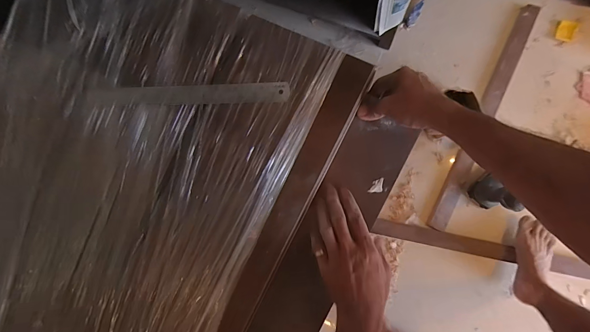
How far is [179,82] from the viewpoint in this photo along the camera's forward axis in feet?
1.458

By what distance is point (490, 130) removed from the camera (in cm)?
29.0

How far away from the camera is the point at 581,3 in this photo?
34.08 inches

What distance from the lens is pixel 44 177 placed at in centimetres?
45.6

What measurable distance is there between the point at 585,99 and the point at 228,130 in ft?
3.471

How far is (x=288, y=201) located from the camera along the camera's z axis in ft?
1.354

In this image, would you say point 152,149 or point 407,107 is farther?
point 152,149

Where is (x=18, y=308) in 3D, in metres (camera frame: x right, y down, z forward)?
(-0.416, 0.214, 0.434)

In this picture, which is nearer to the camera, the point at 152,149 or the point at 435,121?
the point at 435,121

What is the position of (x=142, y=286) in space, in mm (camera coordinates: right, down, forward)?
(-229, 181, 434)

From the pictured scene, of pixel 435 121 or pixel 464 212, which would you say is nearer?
pixel 435 121

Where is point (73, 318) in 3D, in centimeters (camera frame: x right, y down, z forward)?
(-33.5, 23.0, 43.5)

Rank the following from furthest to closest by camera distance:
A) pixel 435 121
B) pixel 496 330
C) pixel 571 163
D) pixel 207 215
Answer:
pixel 496 330
pixel 207 215
pixel 435 121
pixel 571 163

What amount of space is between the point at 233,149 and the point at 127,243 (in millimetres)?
217

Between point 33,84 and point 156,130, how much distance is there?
0.775ft

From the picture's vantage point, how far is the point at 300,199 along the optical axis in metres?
0.411

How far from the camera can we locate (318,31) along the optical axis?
988 millimetres

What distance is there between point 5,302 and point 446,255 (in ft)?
3.444

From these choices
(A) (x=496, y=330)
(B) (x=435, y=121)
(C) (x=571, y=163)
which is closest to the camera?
(C) (x=571, y=163)

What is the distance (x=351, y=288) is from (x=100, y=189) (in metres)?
0.406

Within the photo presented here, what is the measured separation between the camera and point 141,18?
0.457m

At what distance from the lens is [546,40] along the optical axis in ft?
2.851

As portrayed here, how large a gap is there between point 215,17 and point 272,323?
0.472m
